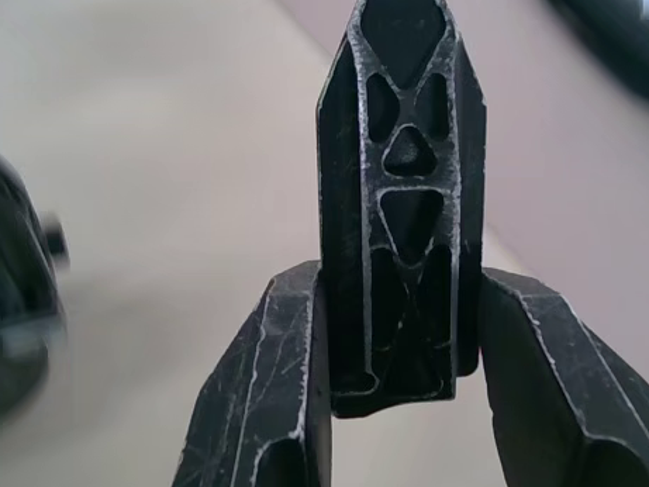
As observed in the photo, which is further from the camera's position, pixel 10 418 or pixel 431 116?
pixel 10 418

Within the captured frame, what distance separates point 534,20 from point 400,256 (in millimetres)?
413

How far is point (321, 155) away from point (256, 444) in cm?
4.4

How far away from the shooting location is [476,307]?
88 mm

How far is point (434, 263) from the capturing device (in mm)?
85

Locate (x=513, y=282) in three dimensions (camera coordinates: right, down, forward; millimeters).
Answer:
(28, 6, 81)

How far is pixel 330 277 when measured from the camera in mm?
87

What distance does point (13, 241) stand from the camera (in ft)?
0.507

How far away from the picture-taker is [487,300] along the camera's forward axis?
0.084 meters

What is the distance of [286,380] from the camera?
0.211 feet

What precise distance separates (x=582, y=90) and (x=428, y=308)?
1.213ft

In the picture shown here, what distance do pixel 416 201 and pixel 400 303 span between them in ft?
0.053

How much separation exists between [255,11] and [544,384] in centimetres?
32.9

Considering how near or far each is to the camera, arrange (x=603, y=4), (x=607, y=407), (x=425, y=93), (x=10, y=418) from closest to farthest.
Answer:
1. (x=607, y=407)
2. (x=425, y=93)
3. (x=10, y=418)
4. (x=603, y=4)

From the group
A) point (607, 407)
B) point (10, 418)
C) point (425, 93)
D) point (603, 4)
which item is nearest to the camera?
point (607, 407)

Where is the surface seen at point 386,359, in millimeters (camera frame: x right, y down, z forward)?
(10, 19, 89)

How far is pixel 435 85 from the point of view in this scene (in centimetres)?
8.3

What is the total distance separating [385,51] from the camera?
83 millimetres

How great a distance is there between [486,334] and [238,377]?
0.129 feet

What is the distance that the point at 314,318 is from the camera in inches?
2.90

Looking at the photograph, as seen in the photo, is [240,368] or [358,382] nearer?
[240,368]

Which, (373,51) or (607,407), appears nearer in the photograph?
(607,407)

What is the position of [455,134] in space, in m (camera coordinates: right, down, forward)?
(0.020, -0.017, 0.083)
